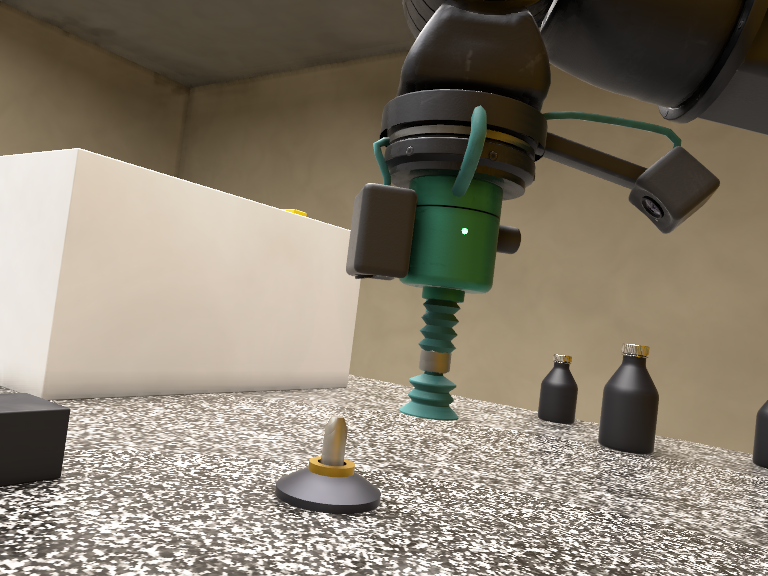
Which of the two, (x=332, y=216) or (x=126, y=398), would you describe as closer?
(x=126, y=398)

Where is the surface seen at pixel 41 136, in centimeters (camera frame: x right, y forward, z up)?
(-301.4, 539.8, 133.3)

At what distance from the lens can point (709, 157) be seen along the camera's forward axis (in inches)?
144.79

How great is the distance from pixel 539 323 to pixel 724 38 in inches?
159.28

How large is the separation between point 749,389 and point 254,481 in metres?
3.59

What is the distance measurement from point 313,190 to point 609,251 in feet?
8.66

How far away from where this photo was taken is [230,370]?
1133mm

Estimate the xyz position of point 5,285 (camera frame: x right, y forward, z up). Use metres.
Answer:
(-0.586, 0.949, 0.004)

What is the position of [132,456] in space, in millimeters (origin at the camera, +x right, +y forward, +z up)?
(-261, 636, -175)

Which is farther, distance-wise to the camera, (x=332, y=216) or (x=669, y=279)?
(x=332, y=216)

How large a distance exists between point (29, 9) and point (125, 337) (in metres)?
5.48

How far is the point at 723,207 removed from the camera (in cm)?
360.7

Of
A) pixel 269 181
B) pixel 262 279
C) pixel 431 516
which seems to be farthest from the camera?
pixel 269 181

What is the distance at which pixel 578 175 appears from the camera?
4116 millimetres

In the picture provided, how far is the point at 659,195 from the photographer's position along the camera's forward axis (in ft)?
0.81

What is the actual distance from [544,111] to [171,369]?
3.85 m

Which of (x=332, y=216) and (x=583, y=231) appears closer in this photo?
(x=583, y=231)

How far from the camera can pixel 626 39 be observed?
0.791 ft

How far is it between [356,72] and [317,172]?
0.92 m

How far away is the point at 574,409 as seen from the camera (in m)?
1.28

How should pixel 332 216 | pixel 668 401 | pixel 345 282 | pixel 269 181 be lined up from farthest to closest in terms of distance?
pixel 269 181 → pixel 332 216 → pixel 668 401 → pixel 345 282

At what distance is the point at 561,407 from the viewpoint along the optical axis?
1.26 meters

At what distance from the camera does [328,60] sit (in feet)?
17.83
